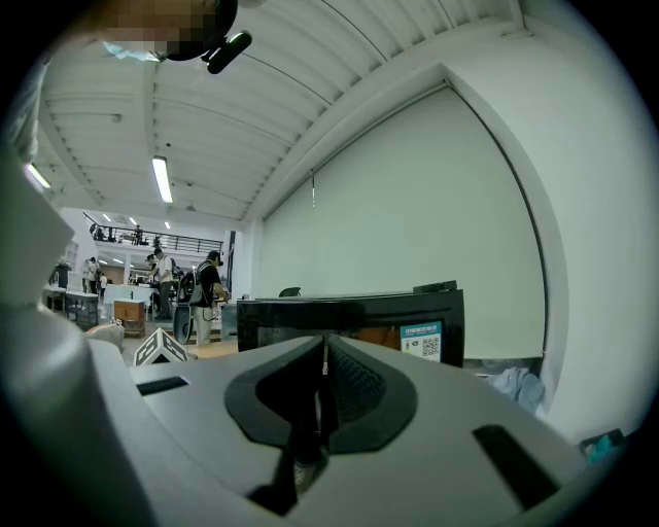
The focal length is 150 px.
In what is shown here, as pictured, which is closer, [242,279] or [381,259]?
[381,259]

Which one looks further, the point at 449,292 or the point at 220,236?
the point at 220,236

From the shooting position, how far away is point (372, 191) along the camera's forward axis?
1211mm

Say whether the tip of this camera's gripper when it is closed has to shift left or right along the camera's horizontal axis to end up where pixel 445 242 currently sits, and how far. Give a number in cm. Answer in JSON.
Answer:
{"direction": "right", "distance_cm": 69.5}

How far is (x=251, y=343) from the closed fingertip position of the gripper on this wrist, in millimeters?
240

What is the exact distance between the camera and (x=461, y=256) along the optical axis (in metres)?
0.72

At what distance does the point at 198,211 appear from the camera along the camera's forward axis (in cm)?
300.5

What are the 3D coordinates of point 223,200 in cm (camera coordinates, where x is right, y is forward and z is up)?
(-223.3, 281.0, 127.1)

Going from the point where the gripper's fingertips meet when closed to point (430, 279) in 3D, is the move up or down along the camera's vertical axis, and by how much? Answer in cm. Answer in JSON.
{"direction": "down", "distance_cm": 6.5}

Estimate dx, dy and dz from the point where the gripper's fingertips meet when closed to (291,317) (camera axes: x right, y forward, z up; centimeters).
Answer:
(-5.7, 14.5, -4.5)

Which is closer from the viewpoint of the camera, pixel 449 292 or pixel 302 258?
pixel 449 292

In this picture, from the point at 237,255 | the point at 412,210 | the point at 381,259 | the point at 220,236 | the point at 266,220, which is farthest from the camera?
the point at 220,236

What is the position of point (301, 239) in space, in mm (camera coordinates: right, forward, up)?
(-359, 1948, 265)

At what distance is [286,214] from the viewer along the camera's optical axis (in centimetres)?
234.8

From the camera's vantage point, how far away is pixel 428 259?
86.4 centimetres

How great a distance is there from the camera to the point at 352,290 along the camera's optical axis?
1.28 meters

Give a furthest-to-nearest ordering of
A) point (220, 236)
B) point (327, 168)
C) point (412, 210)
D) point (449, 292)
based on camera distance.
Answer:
point (220, 236)
point (327, 168)
point (412, 210)
point (449, 292)

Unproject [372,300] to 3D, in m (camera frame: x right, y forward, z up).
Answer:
(0.066, 0.232, -0.062)

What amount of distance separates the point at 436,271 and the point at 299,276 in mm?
1485

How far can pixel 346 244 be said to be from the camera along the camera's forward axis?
138.1cm

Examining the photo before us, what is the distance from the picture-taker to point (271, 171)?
225.9 cm

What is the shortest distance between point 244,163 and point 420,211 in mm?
2478

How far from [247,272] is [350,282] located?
2.57 m

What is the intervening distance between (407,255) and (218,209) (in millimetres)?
3946

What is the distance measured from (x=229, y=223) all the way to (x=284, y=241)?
7.602 ft

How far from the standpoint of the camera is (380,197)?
1.15 m

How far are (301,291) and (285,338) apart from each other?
1630 mm
